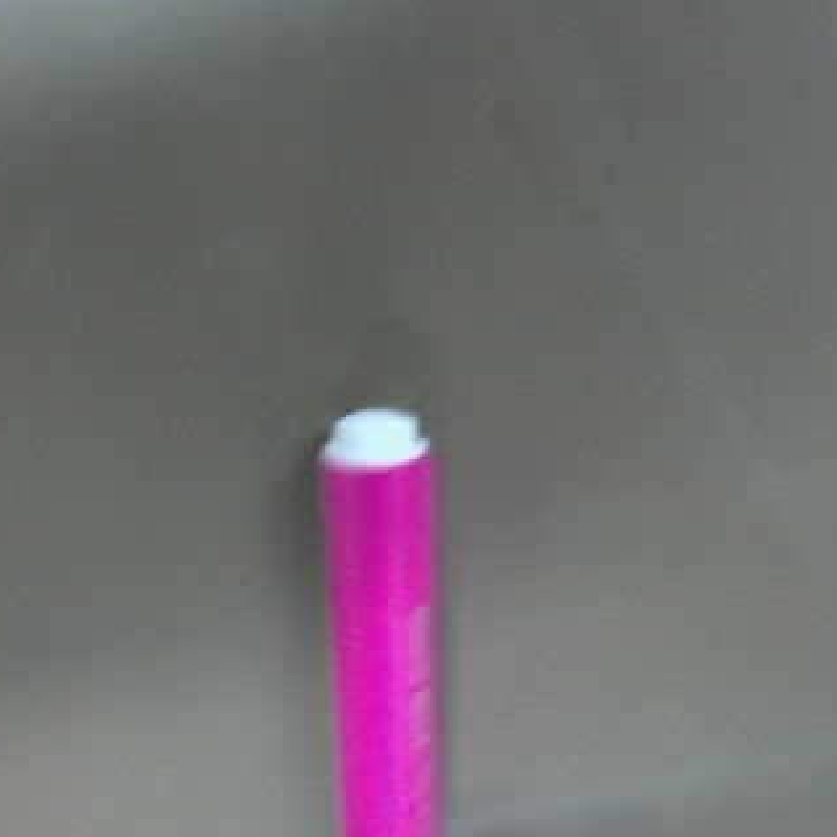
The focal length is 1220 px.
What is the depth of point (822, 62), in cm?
17.4
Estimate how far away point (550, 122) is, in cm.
17.8
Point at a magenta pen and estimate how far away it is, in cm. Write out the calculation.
Position in the image: (376, 460)
Opposite edges: (341, 773), (433, 771)
Size in the image = √((433 - 341)² + (773 - 771)²) = 92 px
Real size ≈ 1.5 cm
Distance = focal length × real size / size in the image = 1220 × 1.5 / 92 = 19.9 cm
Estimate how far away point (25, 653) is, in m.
0.202
